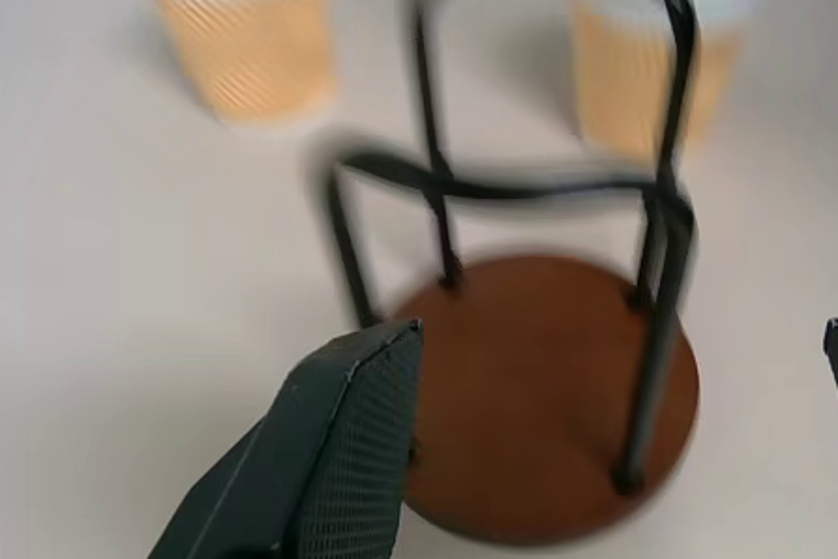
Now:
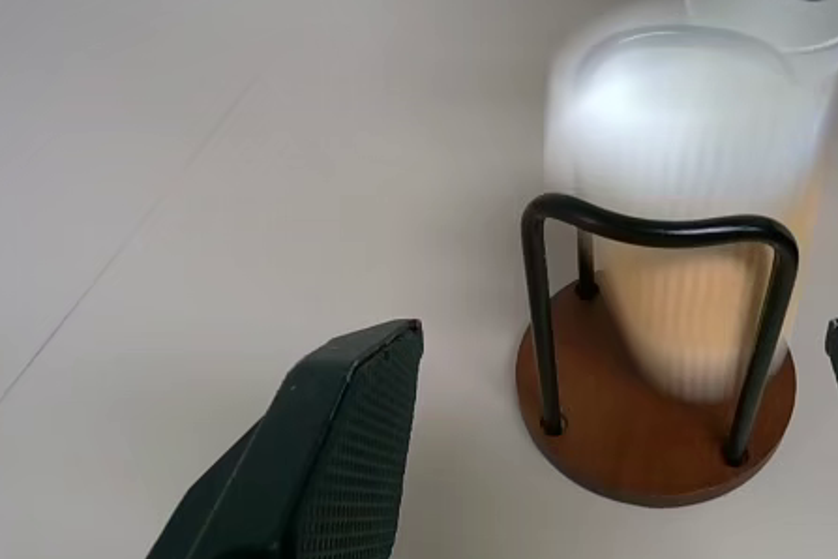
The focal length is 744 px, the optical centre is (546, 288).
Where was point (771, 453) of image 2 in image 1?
[671, 472]
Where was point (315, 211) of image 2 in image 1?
[124, 199]
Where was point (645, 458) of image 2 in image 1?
[519, 490]
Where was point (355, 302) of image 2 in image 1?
[165, 309]
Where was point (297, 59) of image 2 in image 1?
[116, 23]
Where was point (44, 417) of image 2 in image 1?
out of view
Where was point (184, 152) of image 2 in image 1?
out of view
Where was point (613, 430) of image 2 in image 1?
[480, 456]
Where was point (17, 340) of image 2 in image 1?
out of view
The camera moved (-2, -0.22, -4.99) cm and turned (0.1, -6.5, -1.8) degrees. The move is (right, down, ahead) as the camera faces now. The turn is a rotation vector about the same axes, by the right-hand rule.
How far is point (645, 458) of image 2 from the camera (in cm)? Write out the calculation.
Same point in image 1: (519, 490)
Lens distortion: small
Without the rotation = (519, 490) rotated by (-0.1, 6.5, 1.8) degrees = (597, 492)
Disparity in x = 597 − 645 = -48 px
Pixels from centre = 597 − 546 = 51 px
Depth = (focal length × move right − pixels from centre × move ahead) / disparity = (744 × (-2) − 51 × (-4.99)) / (-48) = (-1488 − (-254.49)) / (-48) = -1233.51 / (-48) = 25.7 cm
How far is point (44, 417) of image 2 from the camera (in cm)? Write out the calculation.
Same point in image 1: out of view, so can't triangulate
Estimated depth ≈ 28.8 cm
